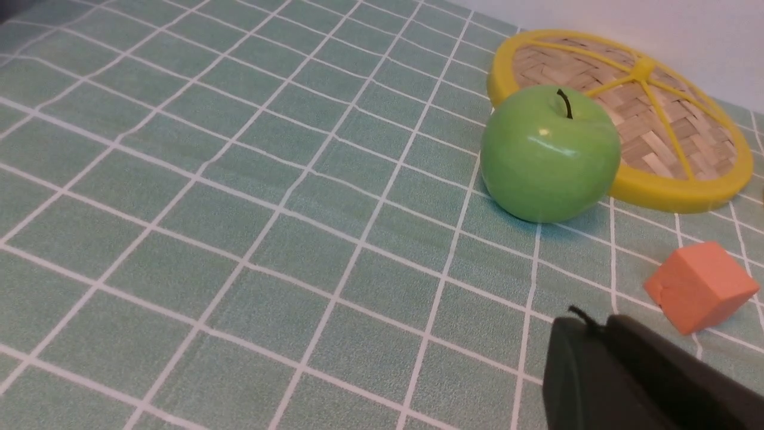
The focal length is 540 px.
Q: Quick one: is the orange block under 100 mm wide?
A: Yes
Q: please estimate depth for the orange block
[mm]
A: About 288 mm
